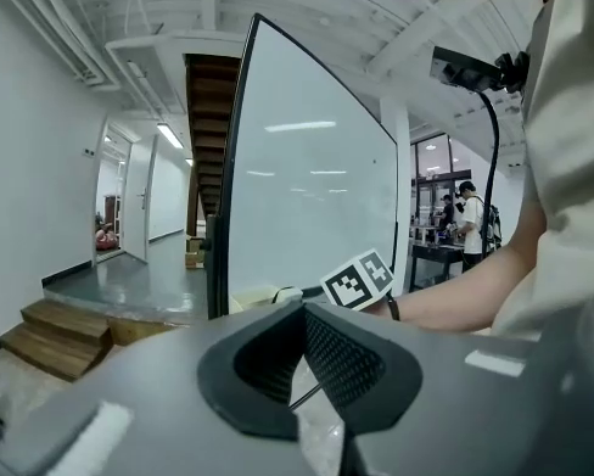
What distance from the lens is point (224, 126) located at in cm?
213.8

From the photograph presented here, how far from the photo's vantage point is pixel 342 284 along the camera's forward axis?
24.9 centimetres

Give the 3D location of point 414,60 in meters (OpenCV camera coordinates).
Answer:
(1.273, -1.870, 1.213)

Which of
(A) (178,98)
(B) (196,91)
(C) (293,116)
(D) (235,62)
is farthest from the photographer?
(A) (178,98)

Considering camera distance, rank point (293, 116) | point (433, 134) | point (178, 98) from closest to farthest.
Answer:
point (293, 116)
point (178, 98)
point (433, 134)

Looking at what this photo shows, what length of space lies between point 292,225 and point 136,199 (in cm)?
300.2

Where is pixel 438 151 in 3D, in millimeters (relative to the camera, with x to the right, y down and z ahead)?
(5514, -3208, 5521)

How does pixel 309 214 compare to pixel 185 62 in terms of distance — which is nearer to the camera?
pixel 309 214

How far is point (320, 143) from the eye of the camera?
1.735 ft

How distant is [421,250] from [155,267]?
3.548 meters

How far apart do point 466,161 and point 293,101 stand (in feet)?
24.876

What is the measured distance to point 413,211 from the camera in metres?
6.720

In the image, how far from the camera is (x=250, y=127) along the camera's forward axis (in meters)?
0.356

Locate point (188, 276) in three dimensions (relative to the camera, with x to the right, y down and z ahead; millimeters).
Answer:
(-1398, 528, 2191)

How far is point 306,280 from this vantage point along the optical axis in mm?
563

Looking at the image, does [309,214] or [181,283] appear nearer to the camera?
[309,214]

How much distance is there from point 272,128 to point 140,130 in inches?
138.93

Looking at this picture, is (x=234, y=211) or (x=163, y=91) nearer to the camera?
(x=234, y=211)

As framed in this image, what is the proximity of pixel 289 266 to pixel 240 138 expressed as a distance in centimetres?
34.1

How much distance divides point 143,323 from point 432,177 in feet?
28.262

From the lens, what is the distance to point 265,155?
397mm

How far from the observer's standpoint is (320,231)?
1.917ft

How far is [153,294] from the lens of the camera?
160.3 centimetres
